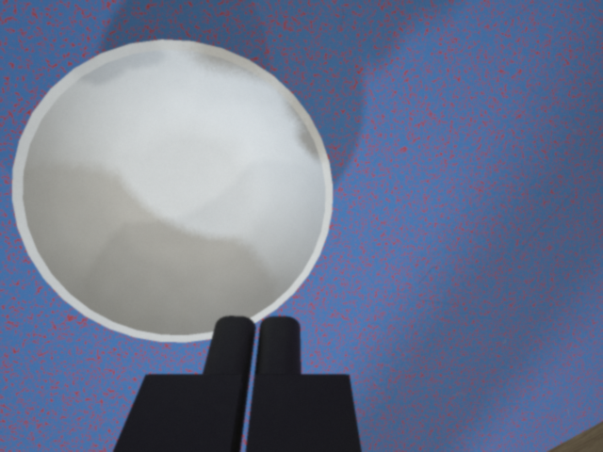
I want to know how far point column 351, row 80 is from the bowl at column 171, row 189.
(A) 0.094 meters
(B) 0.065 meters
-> A
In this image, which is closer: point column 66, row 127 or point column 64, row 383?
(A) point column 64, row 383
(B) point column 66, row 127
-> B
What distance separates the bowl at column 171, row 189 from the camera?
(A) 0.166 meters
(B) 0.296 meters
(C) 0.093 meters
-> A
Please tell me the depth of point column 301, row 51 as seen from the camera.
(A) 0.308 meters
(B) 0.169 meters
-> B
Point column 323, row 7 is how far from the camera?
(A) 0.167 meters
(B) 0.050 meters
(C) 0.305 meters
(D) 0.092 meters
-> A
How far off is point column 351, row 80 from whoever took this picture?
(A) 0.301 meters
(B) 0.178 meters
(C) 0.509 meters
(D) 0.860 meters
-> B
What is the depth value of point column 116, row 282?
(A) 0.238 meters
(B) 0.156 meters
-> B
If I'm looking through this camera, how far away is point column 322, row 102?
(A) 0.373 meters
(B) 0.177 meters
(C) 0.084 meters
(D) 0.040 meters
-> B
